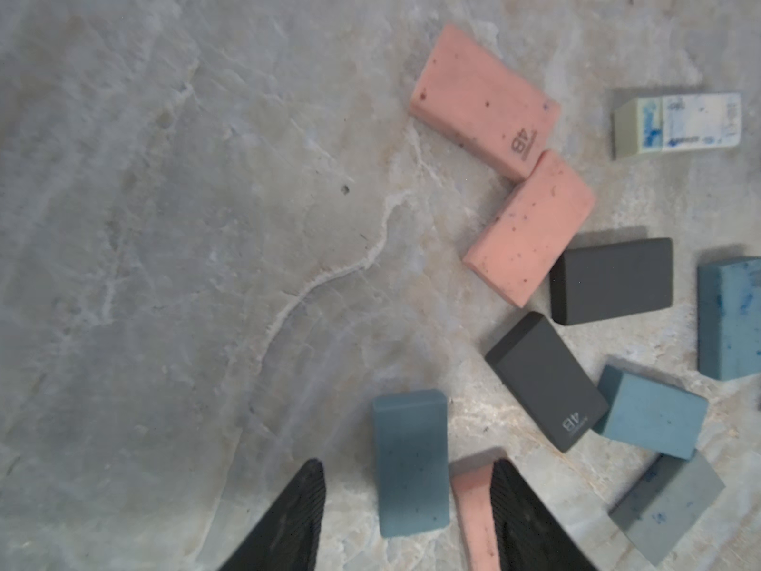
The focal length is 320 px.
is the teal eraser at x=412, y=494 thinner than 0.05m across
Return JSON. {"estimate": true}
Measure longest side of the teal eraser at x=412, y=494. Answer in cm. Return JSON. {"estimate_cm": 4.6}
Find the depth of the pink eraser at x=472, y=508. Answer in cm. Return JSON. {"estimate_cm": 11.3}
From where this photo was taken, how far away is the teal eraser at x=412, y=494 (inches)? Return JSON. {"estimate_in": 4.3}
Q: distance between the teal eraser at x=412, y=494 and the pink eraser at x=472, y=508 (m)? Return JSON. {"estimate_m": 0.023}
